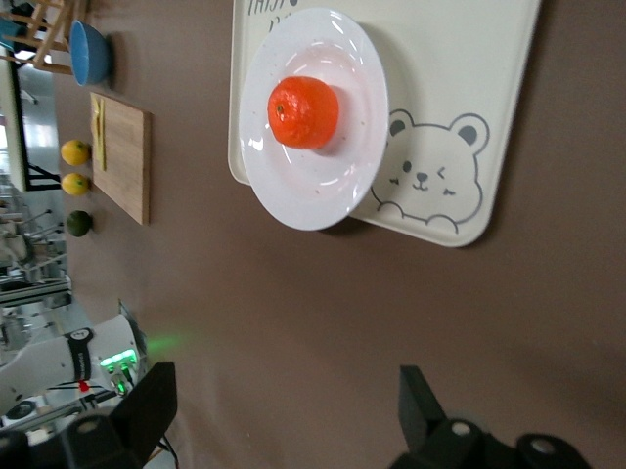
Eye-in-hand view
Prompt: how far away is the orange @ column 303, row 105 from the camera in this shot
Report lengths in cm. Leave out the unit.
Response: 36.4

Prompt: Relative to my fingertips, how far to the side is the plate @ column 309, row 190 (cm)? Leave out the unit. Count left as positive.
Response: -0.7

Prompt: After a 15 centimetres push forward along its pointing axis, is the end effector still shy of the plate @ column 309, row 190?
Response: Yes.

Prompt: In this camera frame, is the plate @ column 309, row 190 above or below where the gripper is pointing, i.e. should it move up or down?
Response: up

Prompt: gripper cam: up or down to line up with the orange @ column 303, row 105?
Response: up

